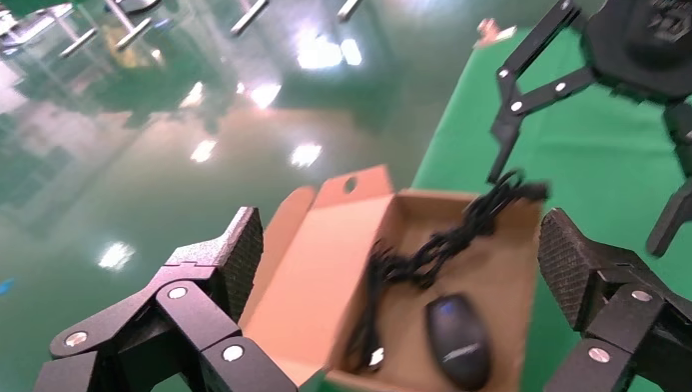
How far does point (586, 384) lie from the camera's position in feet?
0.253

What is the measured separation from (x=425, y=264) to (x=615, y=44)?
0.288 meters

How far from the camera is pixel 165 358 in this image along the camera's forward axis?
10.7 centimetres

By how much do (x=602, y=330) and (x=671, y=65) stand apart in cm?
21.4

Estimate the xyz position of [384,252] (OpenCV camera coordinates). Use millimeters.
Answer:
(46, 65, 490)

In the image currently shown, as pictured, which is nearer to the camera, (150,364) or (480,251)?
(150,364)

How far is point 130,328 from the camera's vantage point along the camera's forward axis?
10.3 centimetres

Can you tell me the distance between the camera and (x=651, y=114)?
0.524 meters

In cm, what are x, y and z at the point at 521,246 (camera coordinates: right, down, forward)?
(18.6, 5.3, 44.4)

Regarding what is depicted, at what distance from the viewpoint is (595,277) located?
0.114 metres

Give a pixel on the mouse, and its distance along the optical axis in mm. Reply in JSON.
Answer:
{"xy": [457, 338], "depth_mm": 373}

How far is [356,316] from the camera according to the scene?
46.9 centimetres

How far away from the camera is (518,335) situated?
400 millimetres

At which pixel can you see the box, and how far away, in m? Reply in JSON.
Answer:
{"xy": [508, 274], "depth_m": 0.436}

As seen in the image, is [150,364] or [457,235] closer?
[150,364]

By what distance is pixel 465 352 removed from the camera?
36.6 centimetres

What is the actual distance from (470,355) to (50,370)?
339mm

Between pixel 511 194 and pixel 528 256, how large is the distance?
71mm
